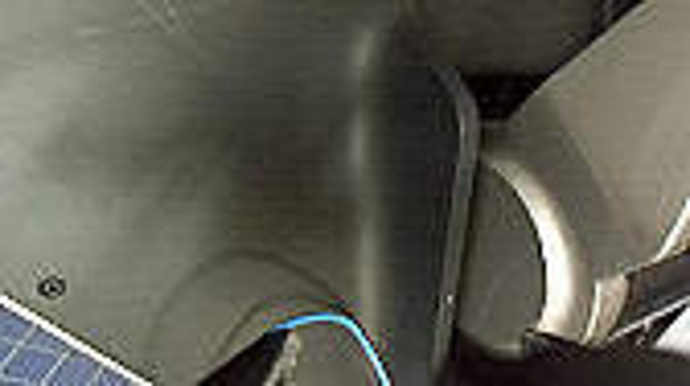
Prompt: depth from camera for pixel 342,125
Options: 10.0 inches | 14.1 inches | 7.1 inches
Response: 7.1 inches

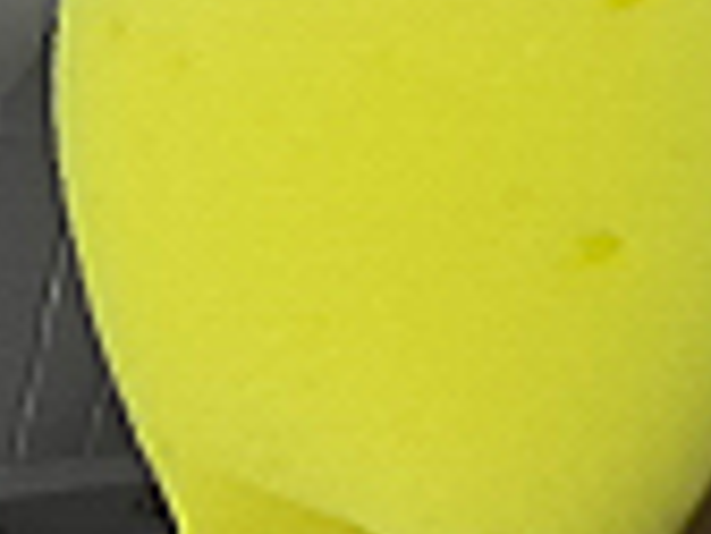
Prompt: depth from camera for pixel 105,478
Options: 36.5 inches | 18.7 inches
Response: 36.5 inches

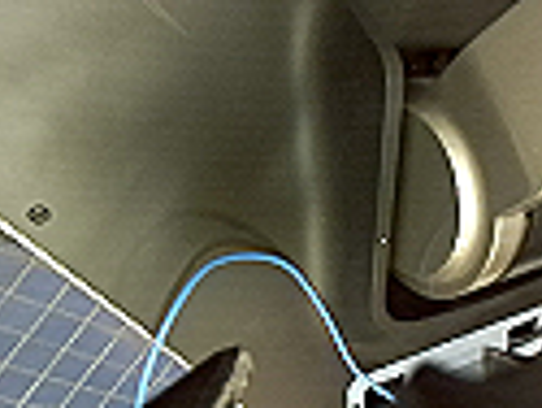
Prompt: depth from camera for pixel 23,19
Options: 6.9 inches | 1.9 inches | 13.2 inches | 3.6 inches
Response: 6.9 inches

